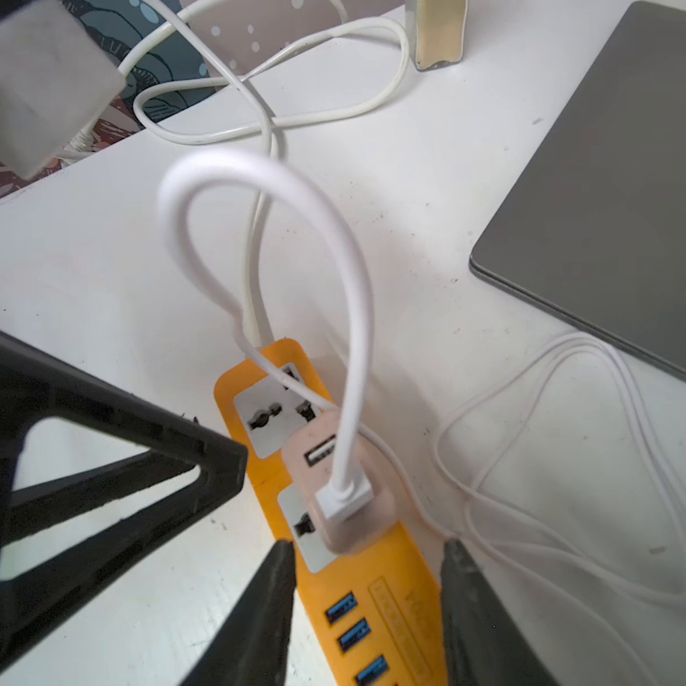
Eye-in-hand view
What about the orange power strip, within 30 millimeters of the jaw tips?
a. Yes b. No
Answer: b
